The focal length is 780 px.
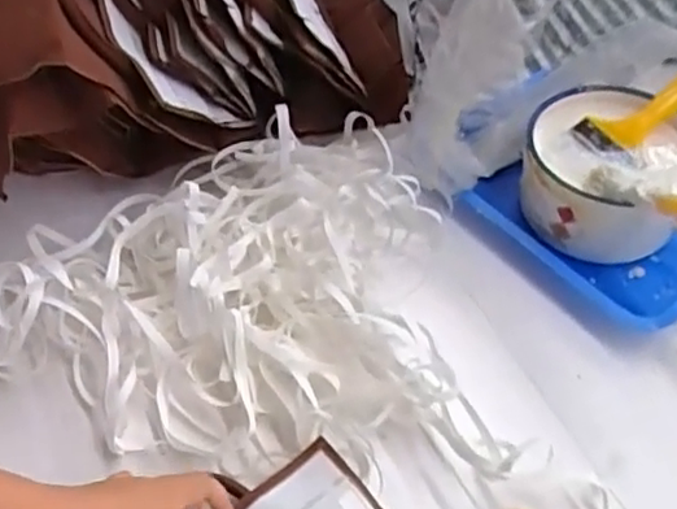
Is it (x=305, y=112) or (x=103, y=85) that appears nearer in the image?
(x=103, y=85)

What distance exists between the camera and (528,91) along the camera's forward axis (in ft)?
2.516

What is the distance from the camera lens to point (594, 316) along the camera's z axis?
0.663 meters

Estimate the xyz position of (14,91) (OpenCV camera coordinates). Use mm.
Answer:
(-267, -134, 629)

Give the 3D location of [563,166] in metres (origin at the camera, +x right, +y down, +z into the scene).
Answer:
(0.188, -0.073, 0.666)

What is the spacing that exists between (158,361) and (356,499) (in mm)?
190

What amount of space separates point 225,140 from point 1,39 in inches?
8.32

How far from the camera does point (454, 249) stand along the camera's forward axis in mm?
701

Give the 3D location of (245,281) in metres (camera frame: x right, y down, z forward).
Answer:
(-0.074, 0.021, 0.617)

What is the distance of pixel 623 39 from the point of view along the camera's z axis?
28.31 inches

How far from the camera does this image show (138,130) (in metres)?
0.705

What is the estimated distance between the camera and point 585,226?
2.217ft

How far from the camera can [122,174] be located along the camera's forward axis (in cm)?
75.0

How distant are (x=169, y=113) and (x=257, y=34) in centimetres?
11.5

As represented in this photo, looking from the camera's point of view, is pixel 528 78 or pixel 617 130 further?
pixel 528 78

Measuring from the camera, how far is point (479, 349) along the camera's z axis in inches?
25.79

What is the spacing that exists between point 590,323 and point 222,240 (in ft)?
1.025

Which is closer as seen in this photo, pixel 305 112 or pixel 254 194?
pixel 254 194

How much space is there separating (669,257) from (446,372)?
0.833 ft

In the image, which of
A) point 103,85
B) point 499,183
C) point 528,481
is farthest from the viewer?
point 499,183

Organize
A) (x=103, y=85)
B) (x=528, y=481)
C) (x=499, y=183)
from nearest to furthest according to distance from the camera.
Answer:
1. (x=528, y=481)
2. (x=103, y=85)
3. (x=499, y=183)

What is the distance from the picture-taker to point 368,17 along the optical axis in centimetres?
80.9

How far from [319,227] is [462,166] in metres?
0.175
